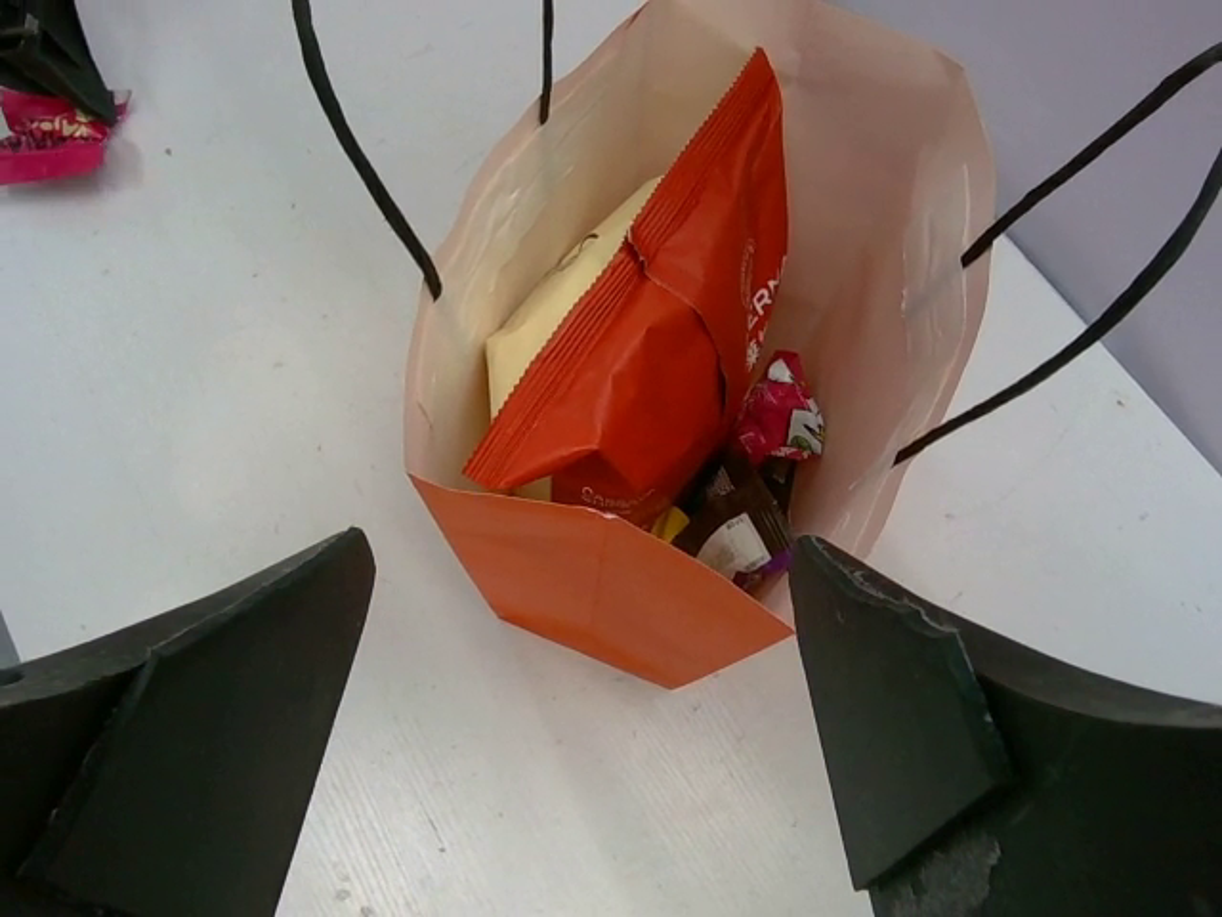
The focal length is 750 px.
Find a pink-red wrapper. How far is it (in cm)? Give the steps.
Location: (781, 413)
Edges: (766, 365), (784, 461)
Size in the image = sqrt((784 - 766)**2 + (461 - 365)**2) = 98 px
Physical size ~ 4.5 cm
Depth = focal length * physical size / size in the image = 750 * 4.5 / 98 = 34.4 cm
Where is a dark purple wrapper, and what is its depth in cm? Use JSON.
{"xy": [736, 530], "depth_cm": 30.8}
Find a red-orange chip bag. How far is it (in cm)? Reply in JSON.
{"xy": [650, 365], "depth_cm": 24.5}
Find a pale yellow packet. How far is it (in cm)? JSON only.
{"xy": [558, 321], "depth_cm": 25.1}
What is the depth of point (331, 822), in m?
0.405
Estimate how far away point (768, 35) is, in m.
0.274
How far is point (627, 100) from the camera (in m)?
0.291
